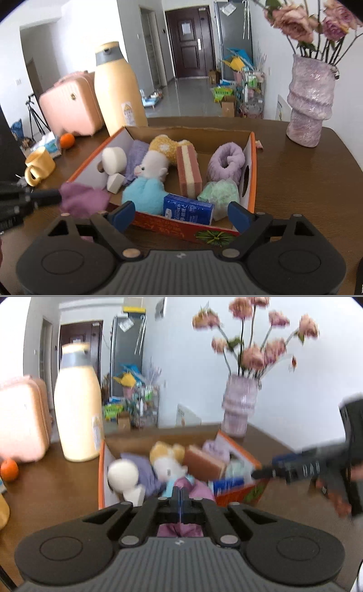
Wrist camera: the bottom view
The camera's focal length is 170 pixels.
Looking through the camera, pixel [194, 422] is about 137 cm away.
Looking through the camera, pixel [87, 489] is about 33 cm away.
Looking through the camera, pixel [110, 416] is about 250 cm away.
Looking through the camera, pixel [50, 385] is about 279 cm away.
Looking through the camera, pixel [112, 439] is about 40 cm away.
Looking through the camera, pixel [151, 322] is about 206 cm away.
